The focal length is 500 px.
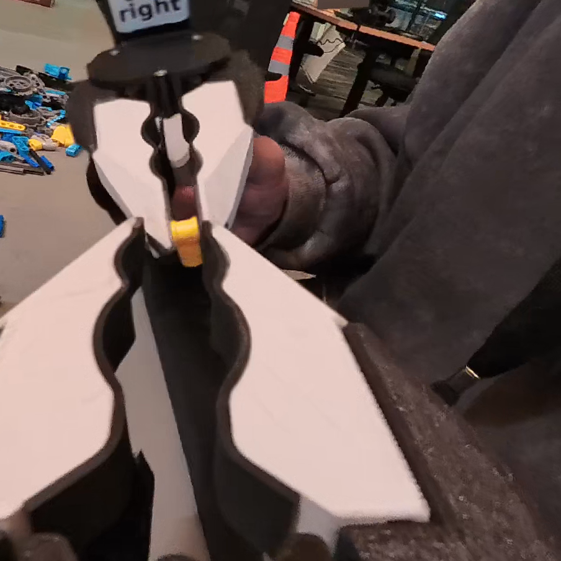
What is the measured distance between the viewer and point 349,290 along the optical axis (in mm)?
376

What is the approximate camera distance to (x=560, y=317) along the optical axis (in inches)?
9.03

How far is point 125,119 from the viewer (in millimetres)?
208

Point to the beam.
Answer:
[186, 239]

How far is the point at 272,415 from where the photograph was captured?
7.8 centimetres

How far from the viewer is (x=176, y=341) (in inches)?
10.84

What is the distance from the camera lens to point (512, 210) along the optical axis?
289 millimetres

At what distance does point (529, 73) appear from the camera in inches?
11.98

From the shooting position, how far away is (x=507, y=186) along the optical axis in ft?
0.965
